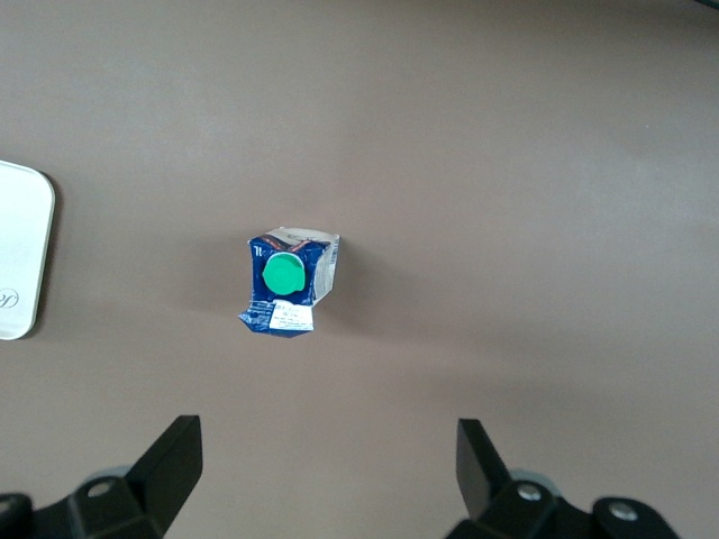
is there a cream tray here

Yes.

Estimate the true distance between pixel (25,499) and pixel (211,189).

0.435 meters.

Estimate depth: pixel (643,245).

0.542 meters.

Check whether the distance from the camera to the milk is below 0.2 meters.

No.

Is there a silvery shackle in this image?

No.

